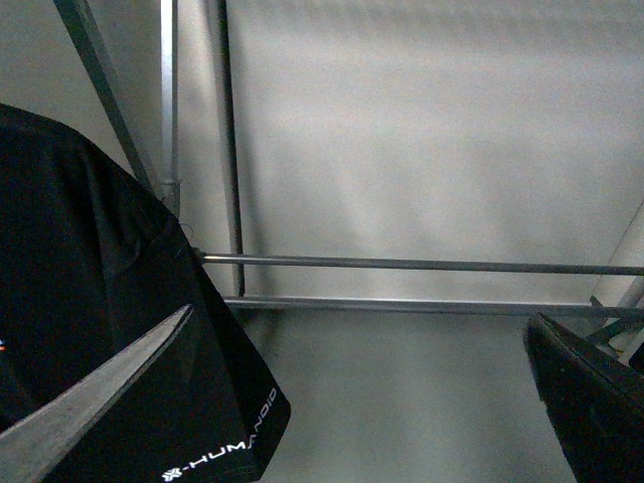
What's the camera's distance to the black T-shirt located at (x=92, y=252) (inches)? A rough figure will do.
11
What's the camera's distance to the surface at (x=598, y=422) (inches)? A rough figure will do.
3
What's the camera's distance to the surface at (x=83, y=204) (inches)? A rough figure will do.
11
What's the camera's distance to the surface at (x=111, y=184) (inches)? A rough figure will do.
11
What's the camera's distance to the surface at (x=139, y=287) (inches)? A rough figure will do.
11
